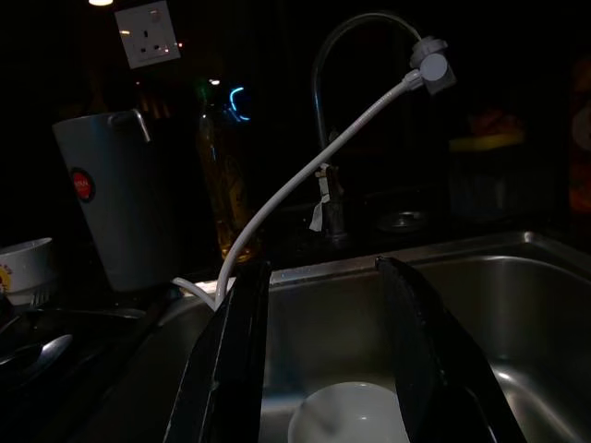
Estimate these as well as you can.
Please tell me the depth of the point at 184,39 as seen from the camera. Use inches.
roughly 22.5 inches
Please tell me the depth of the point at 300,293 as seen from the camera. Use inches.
roughly 20.1 inches
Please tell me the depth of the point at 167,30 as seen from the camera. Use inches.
roughly 22.4 inches
